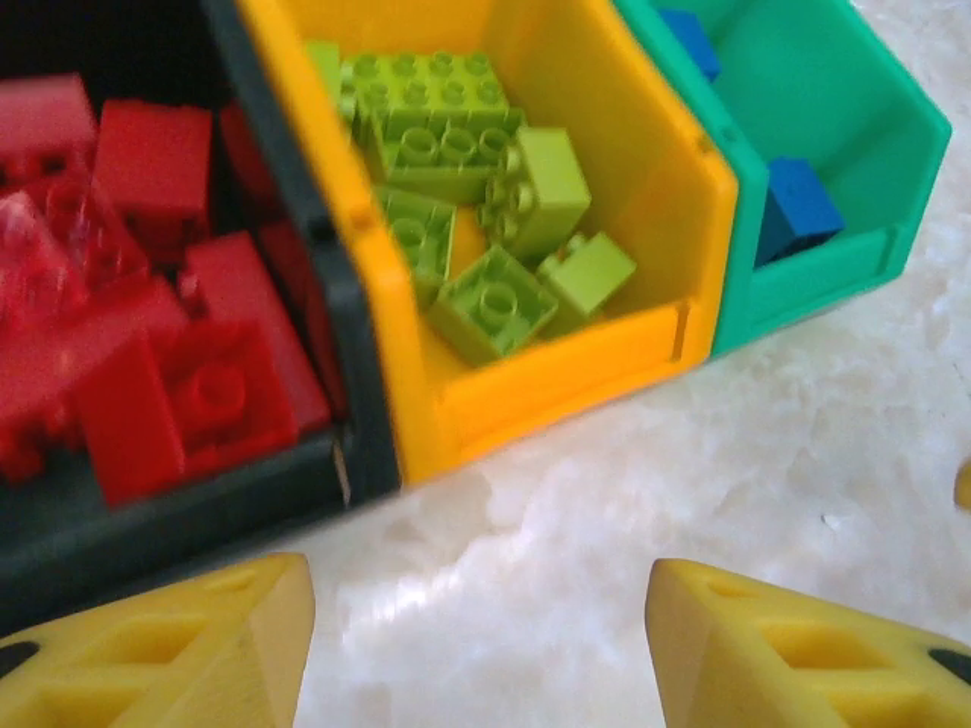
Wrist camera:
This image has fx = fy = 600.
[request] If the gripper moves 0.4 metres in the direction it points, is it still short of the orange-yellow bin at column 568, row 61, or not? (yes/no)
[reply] no
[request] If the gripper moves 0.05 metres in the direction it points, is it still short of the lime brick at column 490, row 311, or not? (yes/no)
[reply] yes
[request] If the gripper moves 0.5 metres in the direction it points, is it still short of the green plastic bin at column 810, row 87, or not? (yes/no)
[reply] no
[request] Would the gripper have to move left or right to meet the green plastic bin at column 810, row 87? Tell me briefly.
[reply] Right, that's it.
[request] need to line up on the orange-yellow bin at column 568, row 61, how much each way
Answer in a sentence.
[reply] The move is 0.032 metres right and 0.078 metres up.
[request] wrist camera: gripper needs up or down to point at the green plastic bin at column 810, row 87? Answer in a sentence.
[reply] Go up to aim at the green plastic bin at column 810, row 87.
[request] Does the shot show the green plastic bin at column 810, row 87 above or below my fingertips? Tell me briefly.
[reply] The green plastic bin at column 810, row 87 appears above the fingertips in the shot.
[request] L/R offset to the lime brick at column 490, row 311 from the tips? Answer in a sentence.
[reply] That's 0.004 metres right.
